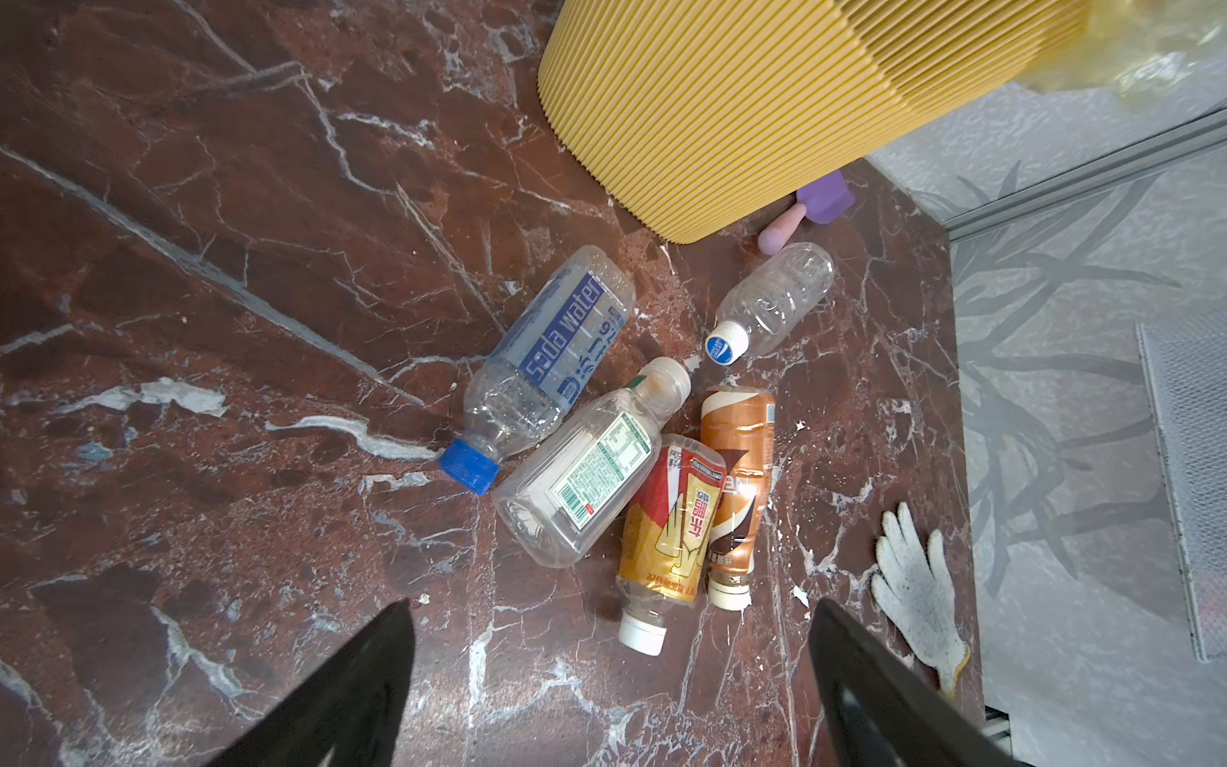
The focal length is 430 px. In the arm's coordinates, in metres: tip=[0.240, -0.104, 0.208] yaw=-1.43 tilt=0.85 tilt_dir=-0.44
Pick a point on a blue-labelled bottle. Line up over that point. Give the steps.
Blue-labelled bottle: at (534, 374)
Where the gripper would land: (432, 537)
Gap right in the image ≈ 0.040 m
Gap up in the image ≈ 0.087 m
Image right, in the arm's axes = (cos(yaw), sin(yaw)) = (cos(-1.43), sin(-1.43)) = (0.140, -0.990)
Image up, in the arm's axes = (-sin(yaw), cos(yaw)) = (0.990, 0.140)
Move = gap right × image right + gap up × image up = 0.040 × (0.140, -0.990) + 0.087 × (0.990, 0.140) = (0.092, -0.027) m
New position = tip + move = (0.240, -0.104) + (0.092, -0.027) = (0.332, -0.131) m
Length of the move = √(0.092² + (-0.027)²) = 0.096 m
Lined up before moving (within 0.02 m)? 0.096 ≥ 0.02, so no
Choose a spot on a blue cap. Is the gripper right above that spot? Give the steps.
Blue cap: at (462, 461)
Where the gripper would land: (432, 537)
Gap right in the image ≈ 0.006 m
Gap up in the image ≈ 0.041 m
Image right, in the arm's axes = (cos(yaw), sin(yaw)) = (cos(-1.43), sin(-1.43)) = (0.140, -0.990)
Image up, in the arm's axes = (-sin(yaw), cos(yaw)) = (0.990, 0.140)
Move = gap right × image right + gap up × image up = 0.006 × (0.140, -0.990) + 0.041 × (0.990, 0.140) = (0.041, 0.000) m
New position = tip + move = (0.240, -0.104) + (0.041, 0.000) = (0.281, -0.104) m
Length of the move = √(0.041² + 0.000²) = 0.041 m
Lined up (within 0.02 m)? 0.041 ≥ 0.02, so no
